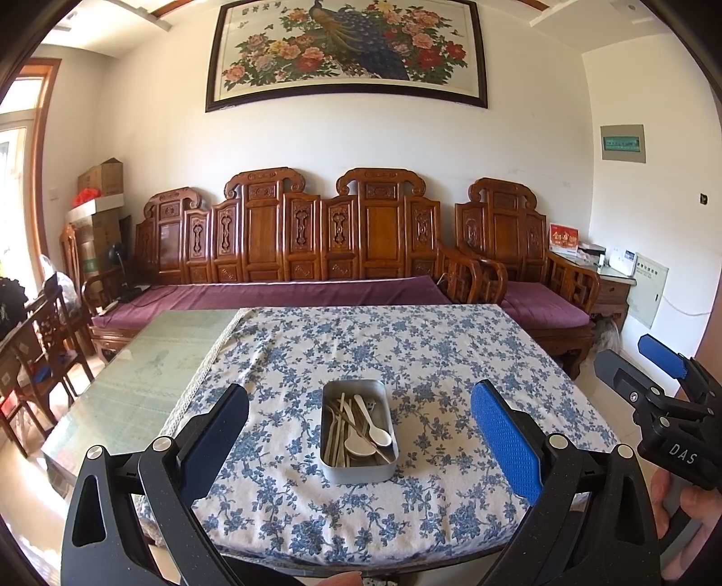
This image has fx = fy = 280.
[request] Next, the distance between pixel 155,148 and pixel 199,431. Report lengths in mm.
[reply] ~2218 millimetres
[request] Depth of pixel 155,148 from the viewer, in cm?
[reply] 132.9 centimetres.
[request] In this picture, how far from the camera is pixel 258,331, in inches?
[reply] About 32.5 inches from the camera.
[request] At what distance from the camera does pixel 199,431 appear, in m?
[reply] Estimated at 0.076 metres.
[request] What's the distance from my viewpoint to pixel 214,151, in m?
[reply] Approximately 1.400 metres.
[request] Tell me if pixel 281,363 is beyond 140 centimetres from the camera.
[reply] no
